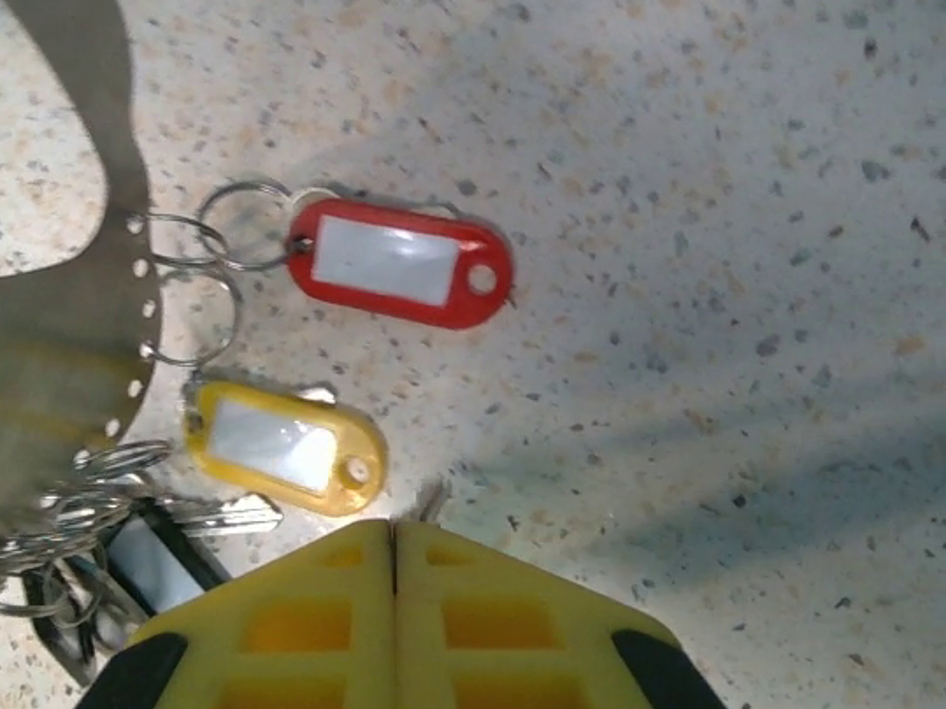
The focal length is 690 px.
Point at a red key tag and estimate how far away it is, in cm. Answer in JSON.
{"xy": [397, 262], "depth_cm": 14.3}
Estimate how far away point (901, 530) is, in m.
0.111
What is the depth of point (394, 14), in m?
0.147
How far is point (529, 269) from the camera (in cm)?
13.5
